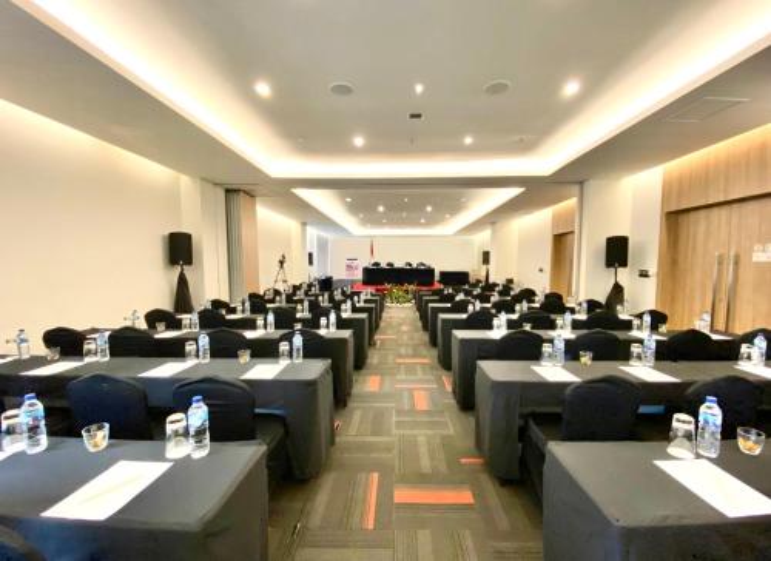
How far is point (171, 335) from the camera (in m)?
4.512
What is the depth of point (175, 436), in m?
1.734
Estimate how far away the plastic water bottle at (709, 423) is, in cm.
172.8
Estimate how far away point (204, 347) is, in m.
3.281
